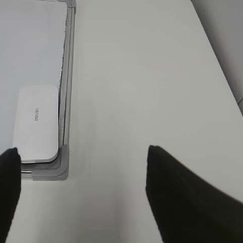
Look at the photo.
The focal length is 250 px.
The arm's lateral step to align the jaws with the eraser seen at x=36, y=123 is 2.5 in to the left.
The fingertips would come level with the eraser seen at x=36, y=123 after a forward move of 8.5 in.
